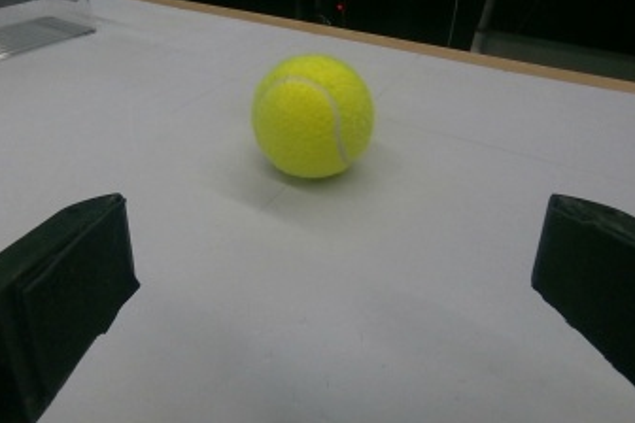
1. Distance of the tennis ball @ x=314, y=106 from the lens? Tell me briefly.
Along the camera's viewing axis, the tennis ball @ x=314, y=106 is 19.6 centimeters out.
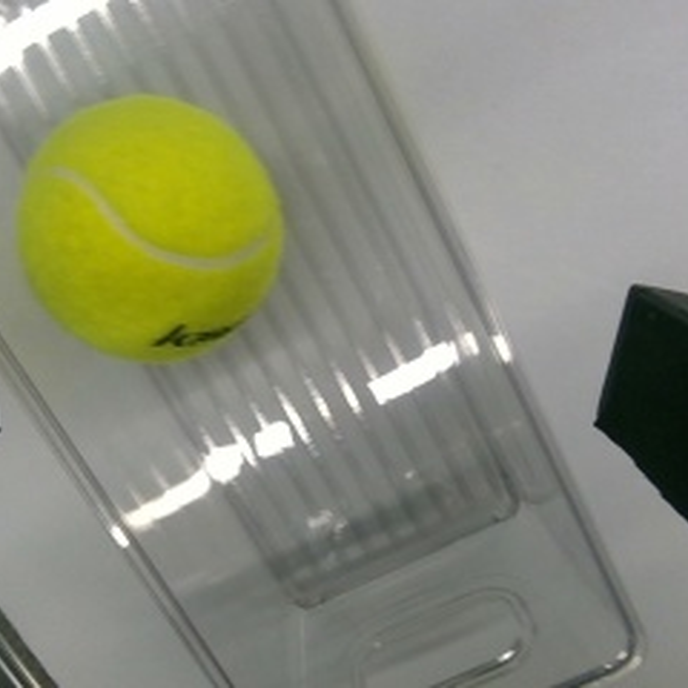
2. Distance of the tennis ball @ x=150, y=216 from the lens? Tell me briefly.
Along the camera's viewing axis, the tennis ball @ x=150, y=216 is 14.2 centimeters out.
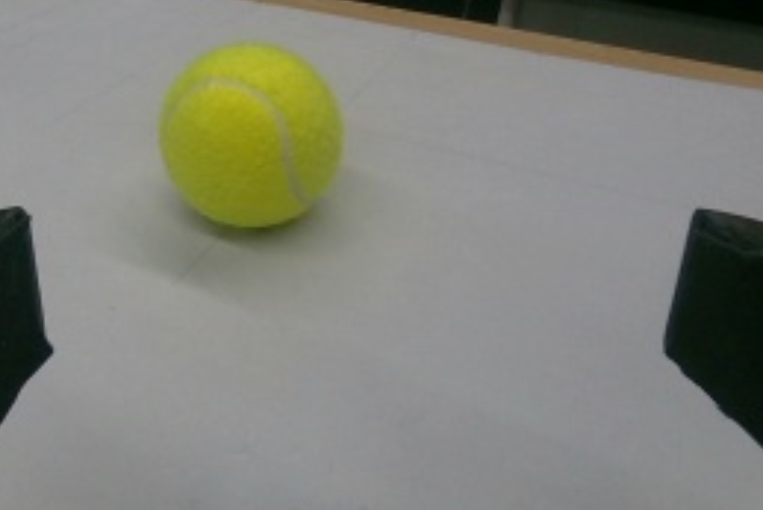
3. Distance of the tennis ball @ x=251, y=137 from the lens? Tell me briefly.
Along the camera's viewing axis, the tennis ball @ x=251, y=137 is 20.6 centimeters out.
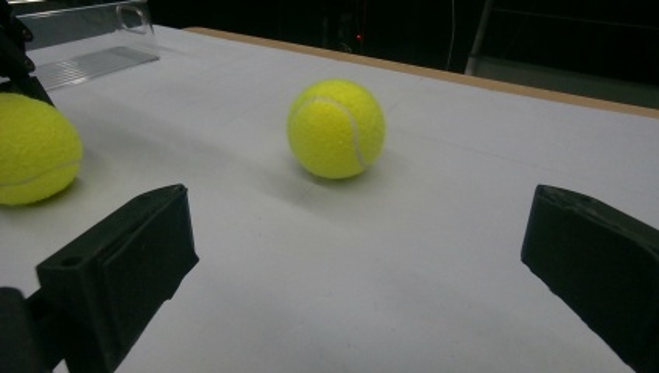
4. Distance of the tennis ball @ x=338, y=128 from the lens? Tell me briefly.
Along the camera's viewing axis, the tennis ball @ x=338, y=128 is 20.1 centimeters out.
